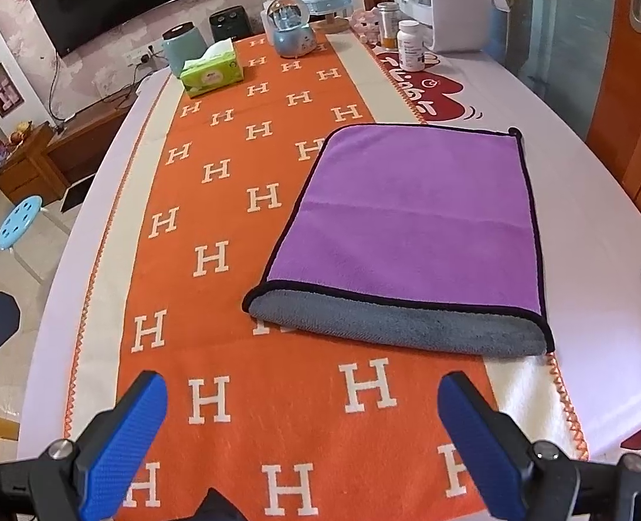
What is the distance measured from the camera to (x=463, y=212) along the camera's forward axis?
0.393 metres

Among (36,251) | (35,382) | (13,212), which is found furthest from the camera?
(36,251)

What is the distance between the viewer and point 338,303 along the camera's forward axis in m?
0.332

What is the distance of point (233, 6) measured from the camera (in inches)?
70.30

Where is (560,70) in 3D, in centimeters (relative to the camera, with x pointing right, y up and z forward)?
(56.6, 44.8, 61.3)

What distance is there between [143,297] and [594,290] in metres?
0.528

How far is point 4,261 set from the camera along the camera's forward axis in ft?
5.985

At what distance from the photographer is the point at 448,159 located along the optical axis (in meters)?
0.450

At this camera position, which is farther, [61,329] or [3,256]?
[3,256]

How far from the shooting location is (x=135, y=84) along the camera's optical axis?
2.019 m

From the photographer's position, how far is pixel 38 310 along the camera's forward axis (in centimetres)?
148.1

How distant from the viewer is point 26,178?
1877 mm

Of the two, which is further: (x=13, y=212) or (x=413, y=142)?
(x=13, y=212)

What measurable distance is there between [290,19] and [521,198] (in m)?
0.651

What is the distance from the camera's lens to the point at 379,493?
0.242m

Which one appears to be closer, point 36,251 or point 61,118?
point 36,251

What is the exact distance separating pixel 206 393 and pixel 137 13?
2382 millimetres

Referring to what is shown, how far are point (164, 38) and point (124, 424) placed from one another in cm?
99.2

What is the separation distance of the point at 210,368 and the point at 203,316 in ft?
0.206

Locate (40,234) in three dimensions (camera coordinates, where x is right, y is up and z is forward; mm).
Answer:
(-1867, 191, 1868)

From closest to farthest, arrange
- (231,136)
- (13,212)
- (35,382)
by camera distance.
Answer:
(35,382)
(231,136)
(13,212)

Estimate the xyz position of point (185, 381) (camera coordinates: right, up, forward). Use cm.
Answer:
(-13.6, -12.2, 32.9)

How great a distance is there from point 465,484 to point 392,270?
21.8 cm
